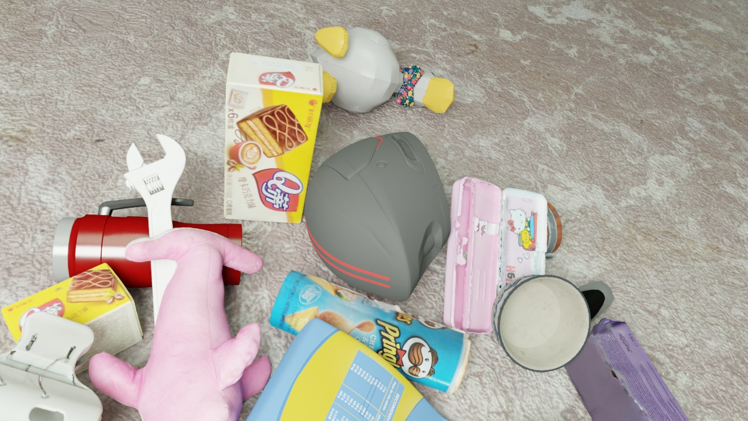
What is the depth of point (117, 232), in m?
0.596
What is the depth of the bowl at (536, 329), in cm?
65.7
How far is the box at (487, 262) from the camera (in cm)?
71.4
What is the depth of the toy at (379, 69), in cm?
93.9
